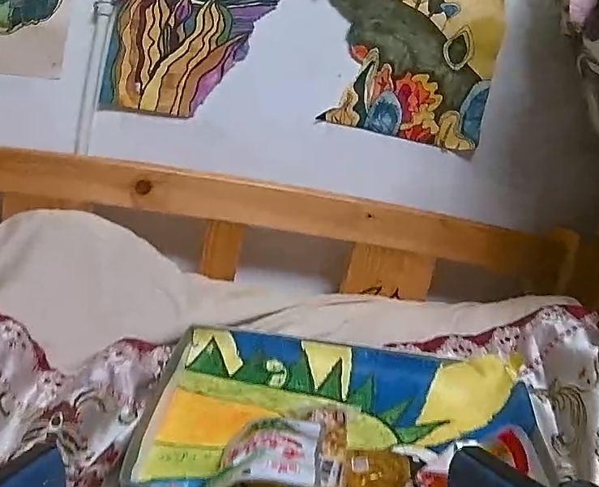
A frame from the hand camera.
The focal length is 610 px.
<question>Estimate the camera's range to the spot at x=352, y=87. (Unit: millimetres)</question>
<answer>Depth: 780 millimetres.</answer>
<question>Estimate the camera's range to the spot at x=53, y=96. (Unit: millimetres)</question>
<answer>Depth: 714 millimetres.</answer>
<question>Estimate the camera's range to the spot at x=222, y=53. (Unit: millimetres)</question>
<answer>Depth: 741 millimetres.</answer>
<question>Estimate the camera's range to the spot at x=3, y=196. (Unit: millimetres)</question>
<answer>Depth: 674 millimetres.</answer>
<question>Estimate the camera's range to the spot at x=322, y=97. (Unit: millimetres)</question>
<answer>Depth: 777 millimetres.</answer>
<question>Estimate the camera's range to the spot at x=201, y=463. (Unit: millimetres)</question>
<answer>Depth: 470 millimetres.</answer>
